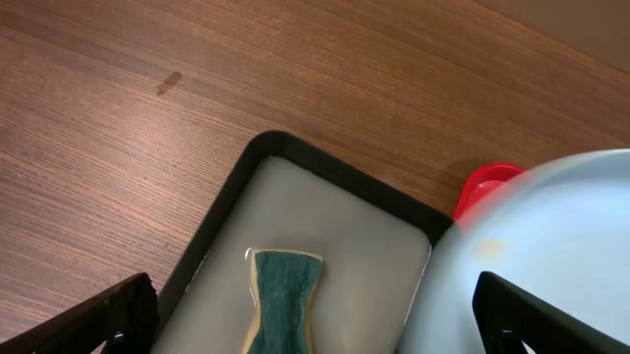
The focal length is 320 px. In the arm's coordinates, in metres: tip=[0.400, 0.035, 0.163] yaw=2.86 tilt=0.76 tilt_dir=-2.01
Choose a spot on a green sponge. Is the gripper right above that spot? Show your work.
Green sponge: at (281, 299)
Where the gripper would land: (284, 279)
Offset right in the picture ~ -0.002 m
Offset up in the picture ~ -0.014 m
Picture right, in the arm's axes = (cos(yaw), sin(yaw)) = (cos(2.86), sin(2.86)) = (-0.961, 0.278)
Picture up, in the arm's axes = (-sin(yaw), cos(yaw)) = (-0.278, -0.961)
Move = offset right * picture right + offset up * picture up = -0.002 * (-0.961, 0.278) + (-0.014) * (-0.278, -0.961) = (0.006, 0.013) m
Target = tip + move = (0.400, 0.035) + (0.006, 0.013) = (0.406, 0.048) m
Length of the move = sqrt(0.006**2 + 0.013**2) = 0.014 m
Lined up (within 0.02 m)? 0.014 < 0.02, so yes
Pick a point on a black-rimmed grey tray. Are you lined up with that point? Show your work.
Black-rimmed grey tray: at (345, 210)
Where the gripper would land: (284, 279)
Offset right in the picture ~ 0.052 m
Offset up in the picture ~ 0.058 m
Picture right, in the arm's axes = (cos(yaw), sin(yaw)) = (cos(2.86), sin(2.86)) = (-0.961, 0.278)
Picture up, in the arm's axes = (-sin(yaw), cos(yaw)) = (-0.278, -0.961)
Move = offset right * picture right + offset up * picture up = 0.052 * (-0.961, 0.278) + 0.058 * (-0.278, -0.961) = (-0.066, -0.041) m
Target = tip + move = (0.400, 0.035) + (-0.066, -0.041) = (0.334, -0.006) m
Length of the move = sqrt((-0.066)**2 + (-0.041)**2) = 0.078 m
Lined up (within 0.02 m)? 0.078 >= 0.02, so no
